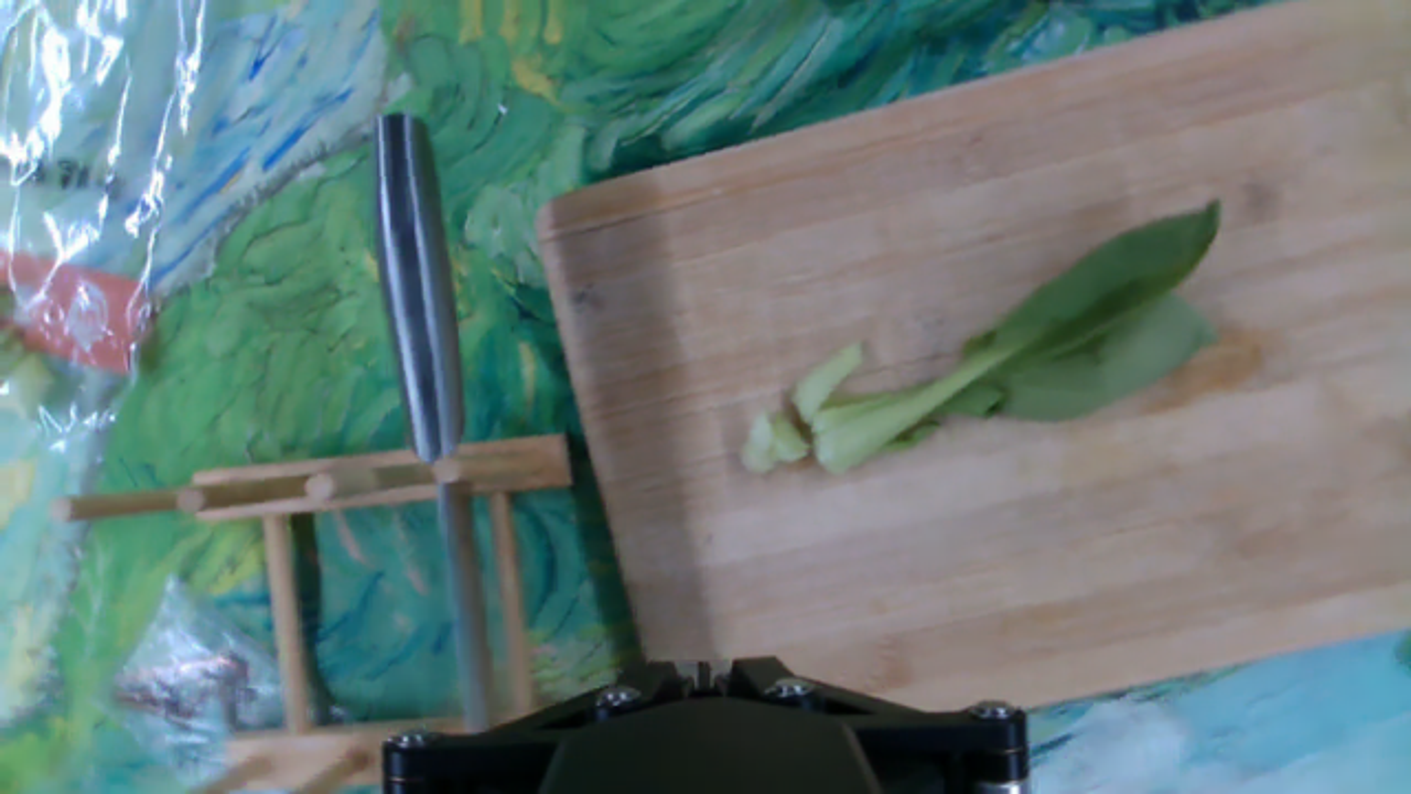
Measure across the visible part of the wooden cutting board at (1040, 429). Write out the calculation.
Actual size ≈ 23.6 cm
Edge pixels: (968, 86), (1095, 691)
Size in the image = √((1095 − 968)² + (691 − 86)²) = 618 px
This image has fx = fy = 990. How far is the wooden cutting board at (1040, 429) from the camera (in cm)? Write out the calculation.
Distance = focal length × actual size / size in the image = 990 × 23.6 / 618 = 37.8 cm
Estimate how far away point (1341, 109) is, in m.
0.37
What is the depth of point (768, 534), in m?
0.39
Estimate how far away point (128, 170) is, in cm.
43.5
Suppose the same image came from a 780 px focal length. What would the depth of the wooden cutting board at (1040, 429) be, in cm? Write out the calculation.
Distance = focal length × actual size / size in the image = 780 × 23.6 / 618 = 29.8 cm
